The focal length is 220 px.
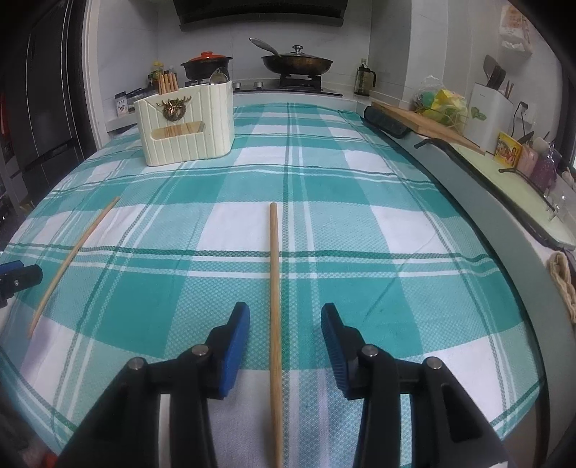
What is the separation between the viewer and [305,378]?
0.11m

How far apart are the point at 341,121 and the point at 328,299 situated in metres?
0.58

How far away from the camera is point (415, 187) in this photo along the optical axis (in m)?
0.29

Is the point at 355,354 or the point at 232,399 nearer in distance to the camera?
the point at 355,354

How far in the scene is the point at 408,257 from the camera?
0.608 ft

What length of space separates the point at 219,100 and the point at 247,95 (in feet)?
1.52

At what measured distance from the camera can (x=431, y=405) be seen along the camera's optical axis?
0.04 metres

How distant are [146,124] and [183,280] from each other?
0.925 ft

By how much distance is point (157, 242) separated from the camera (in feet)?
0.62

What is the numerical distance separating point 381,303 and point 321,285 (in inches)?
1.90

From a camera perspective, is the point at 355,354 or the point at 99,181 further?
the point at 99,181

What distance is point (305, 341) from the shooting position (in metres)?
0.13

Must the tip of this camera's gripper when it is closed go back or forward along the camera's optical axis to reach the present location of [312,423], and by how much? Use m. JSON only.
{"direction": "back", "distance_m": 0.036}

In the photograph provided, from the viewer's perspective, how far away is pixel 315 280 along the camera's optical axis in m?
0.17

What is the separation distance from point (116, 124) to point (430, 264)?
3.567ft

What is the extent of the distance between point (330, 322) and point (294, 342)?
0.04 m

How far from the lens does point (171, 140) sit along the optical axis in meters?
0.29

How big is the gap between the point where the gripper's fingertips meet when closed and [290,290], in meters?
0.03

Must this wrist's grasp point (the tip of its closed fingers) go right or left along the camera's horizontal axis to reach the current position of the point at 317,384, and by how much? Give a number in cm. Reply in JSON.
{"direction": "right", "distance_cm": 1.8}

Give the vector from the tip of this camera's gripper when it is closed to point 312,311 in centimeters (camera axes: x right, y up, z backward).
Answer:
(1.8, -0.7, -1.8)

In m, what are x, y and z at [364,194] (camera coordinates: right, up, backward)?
(0.100, 0.068, -0.258)

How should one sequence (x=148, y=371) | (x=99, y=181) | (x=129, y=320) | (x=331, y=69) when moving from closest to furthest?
(x=148, y=371) → (x=129, y=320) → (x=99, y=181) → (x=331, y=69)

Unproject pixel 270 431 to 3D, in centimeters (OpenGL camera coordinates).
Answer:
(-0.7, -9.8, -8.9)

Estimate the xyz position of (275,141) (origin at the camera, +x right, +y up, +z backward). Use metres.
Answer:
(-0.016, 0.205, -0.386)

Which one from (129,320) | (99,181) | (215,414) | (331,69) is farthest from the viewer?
(331,69)

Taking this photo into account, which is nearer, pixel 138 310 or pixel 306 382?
pixel 306 382

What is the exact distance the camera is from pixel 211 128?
0.29 metres
